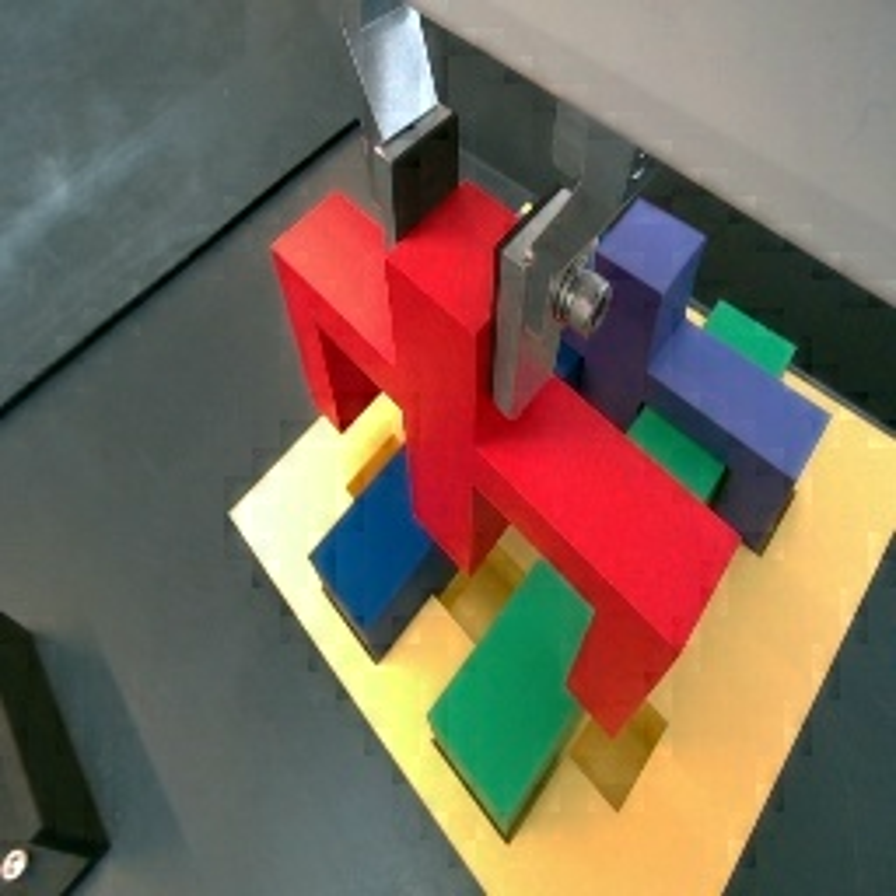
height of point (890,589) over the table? 0.0 cm
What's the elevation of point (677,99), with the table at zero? 23.8 cm
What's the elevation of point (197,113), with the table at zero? 5.2 cm
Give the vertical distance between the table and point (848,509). 5.3 cm
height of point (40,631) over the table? 0.0 cm
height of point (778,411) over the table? 9.6 cm
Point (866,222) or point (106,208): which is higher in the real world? point (866,222)
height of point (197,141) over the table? 4.2 cm
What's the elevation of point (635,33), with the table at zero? 24.2 cm
